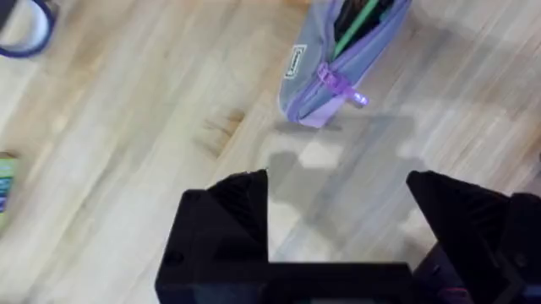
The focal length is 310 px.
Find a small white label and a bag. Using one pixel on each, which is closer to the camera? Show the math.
Small white label: pixel (299, 47), depth ≈ 34.8 cm
Bag: pixel (322, 78), depth ≈ 30.3 cm
Compare the depths: 30.3 < 34.8
Answer: bag
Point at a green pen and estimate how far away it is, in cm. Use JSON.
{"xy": [348, 34], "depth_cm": 34.0}
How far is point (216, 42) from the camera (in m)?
0.42
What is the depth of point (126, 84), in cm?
44.7
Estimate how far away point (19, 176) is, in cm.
48.1
